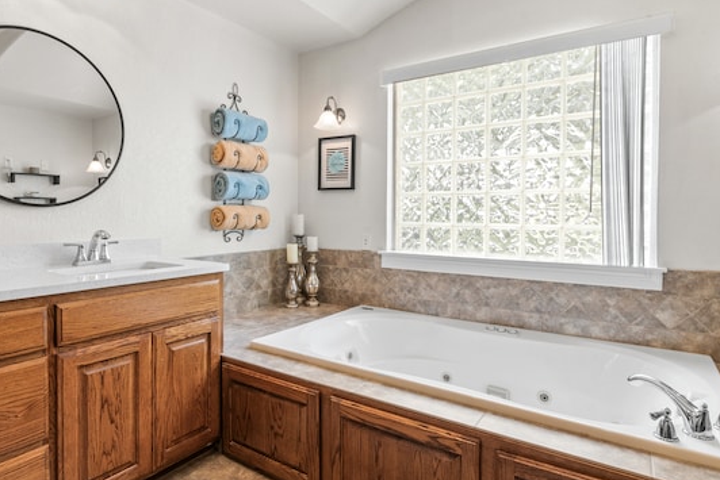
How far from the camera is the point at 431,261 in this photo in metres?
2.95

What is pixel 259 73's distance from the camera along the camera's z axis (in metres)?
3.14

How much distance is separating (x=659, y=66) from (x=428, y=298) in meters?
1.85

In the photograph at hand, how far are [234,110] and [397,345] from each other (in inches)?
77.9

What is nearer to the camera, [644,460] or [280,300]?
[644,460]

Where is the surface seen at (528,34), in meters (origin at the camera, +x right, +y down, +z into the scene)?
(1.01, -1.24, 2.59)

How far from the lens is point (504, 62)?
8.78ft

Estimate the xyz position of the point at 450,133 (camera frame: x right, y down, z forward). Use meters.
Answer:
(0.63, -0.76, 3.01)

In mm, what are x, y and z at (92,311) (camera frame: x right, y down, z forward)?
(-1080, 289, 1670)

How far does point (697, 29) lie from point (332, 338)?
2.58m

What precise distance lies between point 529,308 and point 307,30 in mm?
2435

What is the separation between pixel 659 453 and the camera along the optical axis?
137cm

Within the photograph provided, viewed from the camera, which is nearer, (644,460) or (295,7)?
(644,460)

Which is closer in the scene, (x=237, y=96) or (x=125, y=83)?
(x=125, y=83)

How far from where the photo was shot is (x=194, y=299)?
2.09 meters

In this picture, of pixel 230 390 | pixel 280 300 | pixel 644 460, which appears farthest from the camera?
pixel 280 300

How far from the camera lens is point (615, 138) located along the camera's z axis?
2371 mm

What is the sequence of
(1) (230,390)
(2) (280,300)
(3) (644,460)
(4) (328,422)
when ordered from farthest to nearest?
1. (2) (280,300)
2. (1) (230,390)
3. (4) (328,422)
4. (3) (644,460)

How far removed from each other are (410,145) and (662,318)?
185 cm

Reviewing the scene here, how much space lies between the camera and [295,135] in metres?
3.50

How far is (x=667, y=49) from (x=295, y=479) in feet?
9.25

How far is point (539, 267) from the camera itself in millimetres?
2589

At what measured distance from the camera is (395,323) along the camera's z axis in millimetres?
2877
